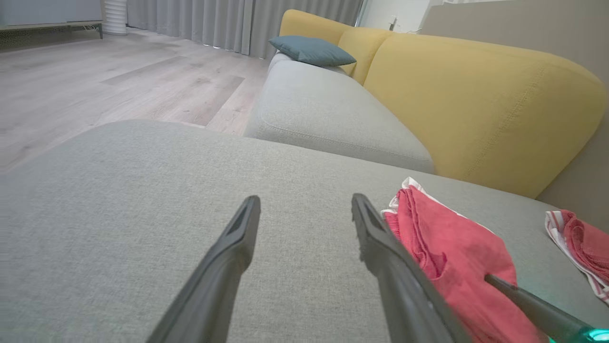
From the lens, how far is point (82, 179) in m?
0.247

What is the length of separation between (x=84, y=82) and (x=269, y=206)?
5.672 feet

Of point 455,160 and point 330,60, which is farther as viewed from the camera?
point 330,60

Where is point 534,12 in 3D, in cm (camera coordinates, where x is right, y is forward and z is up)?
(86.8, 81.4, 63.9)

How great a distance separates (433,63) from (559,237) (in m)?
0.743

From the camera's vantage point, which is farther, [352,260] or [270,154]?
[270,154]

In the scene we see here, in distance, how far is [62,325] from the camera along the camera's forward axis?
141 mm

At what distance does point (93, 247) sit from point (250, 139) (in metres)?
0.297

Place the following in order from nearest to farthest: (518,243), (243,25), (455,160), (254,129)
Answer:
1. (518,243)
2. (254,129)
3. (455,160)
4. (243,25)

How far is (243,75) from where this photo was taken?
231.3 cm

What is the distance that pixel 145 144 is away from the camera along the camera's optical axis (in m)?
0.330

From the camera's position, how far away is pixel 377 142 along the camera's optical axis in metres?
0.650

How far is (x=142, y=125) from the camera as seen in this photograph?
388 mm

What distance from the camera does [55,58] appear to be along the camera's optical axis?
4.888 feet

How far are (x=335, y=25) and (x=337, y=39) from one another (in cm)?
13.9

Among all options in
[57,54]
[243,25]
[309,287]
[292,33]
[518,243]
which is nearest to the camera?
[309,287]

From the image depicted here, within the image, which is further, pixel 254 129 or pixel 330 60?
pixel 330 60

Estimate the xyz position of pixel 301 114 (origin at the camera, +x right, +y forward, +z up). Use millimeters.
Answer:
(-7, 653, 190)

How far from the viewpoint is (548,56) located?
53.4 cm

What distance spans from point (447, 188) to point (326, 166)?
9.54 inches

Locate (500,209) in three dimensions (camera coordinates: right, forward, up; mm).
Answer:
(353, 409, -51)

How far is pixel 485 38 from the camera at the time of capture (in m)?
1.033

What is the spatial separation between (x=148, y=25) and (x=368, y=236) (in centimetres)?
425.9
